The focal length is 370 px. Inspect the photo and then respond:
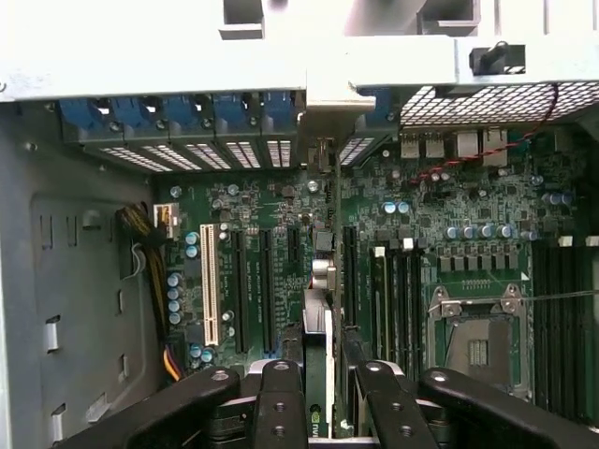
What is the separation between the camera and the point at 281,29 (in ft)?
0.942

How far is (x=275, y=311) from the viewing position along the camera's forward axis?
272 mm

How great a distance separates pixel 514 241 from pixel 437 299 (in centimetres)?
7.4

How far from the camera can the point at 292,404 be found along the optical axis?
3.36 inches

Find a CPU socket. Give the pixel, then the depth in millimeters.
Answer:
[477,347], 276 millimeters

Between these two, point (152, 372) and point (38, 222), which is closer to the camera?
point (38, 222)

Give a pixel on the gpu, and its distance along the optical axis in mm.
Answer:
[319,326], 141 mm

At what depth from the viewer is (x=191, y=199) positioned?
271mm

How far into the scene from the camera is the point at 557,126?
250 millimetres

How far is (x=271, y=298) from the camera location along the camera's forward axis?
0.885 feet

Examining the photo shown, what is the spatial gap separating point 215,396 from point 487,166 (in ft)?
0.847

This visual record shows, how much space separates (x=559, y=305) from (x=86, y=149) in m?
0.328

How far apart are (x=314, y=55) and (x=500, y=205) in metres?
0.217

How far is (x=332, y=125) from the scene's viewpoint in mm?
131

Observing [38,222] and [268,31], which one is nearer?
[38,222]

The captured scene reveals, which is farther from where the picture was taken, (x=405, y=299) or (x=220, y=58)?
(x=405, y=299)

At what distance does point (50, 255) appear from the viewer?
6.01 inches

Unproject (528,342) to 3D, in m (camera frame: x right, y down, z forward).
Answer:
(0.176, 0.087, 0.279)

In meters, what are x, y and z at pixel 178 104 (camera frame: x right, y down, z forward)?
(-0.049, -0.050, 0.148)
